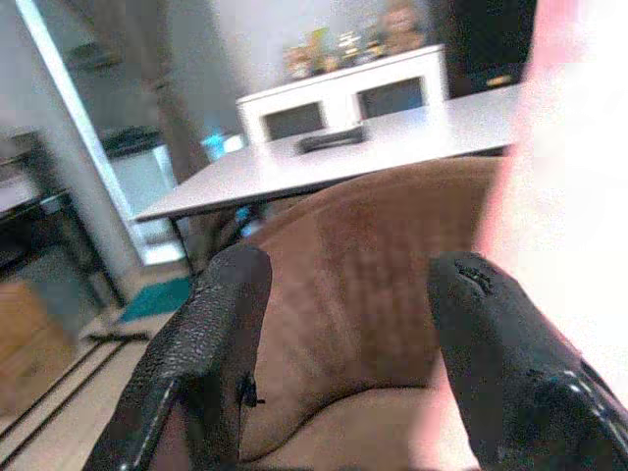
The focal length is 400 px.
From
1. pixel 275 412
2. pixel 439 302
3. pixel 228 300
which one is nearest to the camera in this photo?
pixel 228 300

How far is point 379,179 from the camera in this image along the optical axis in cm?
71.5

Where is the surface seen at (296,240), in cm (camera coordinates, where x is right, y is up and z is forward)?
(-3.7, -0.9, 69.4)

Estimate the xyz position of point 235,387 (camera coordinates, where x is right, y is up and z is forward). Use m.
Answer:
(-0.014, -0.026, 0.068)

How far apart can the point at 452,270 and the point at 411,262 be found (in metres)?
0.579

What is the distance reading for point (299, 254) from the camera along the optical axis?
27.01 inches

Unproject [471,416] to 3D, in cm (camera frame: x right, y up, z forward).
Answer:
(3.0, -3.5, 7.8)

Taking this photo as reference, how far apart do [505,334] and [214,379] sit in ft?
0.159

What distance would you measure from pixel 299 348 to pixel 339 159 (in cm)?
45.9

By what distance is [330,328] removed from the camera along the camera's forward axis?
686 millimetres

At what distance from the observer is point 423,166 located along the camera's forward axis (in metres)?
0.701

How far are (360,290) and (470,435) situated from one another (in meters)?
0.603

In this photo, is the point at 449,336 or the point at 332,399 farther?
the point at 332,399

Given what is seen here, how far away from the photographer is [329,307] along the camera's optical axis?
2.243 ft

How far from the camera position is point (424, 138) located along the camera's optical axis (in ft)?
2.974

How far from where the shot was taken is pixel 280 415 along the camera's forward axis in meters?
0.655

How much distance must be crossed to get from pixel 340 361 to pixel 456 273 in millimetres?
649

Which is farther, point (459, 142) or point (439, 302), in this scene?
point (459, 142)

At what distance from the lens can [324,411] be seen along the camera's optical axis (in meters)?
0.711

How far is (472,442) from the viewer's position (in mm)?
77

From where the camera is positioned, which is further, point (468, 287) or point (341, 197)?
point (341, 197)

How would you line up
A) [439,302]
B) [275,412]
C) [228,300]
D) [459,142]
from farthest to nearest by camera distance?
[459,142]
[275,412]
[439,302]
[228,300]

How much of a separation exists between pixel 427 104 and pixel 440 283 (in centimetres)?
134.3
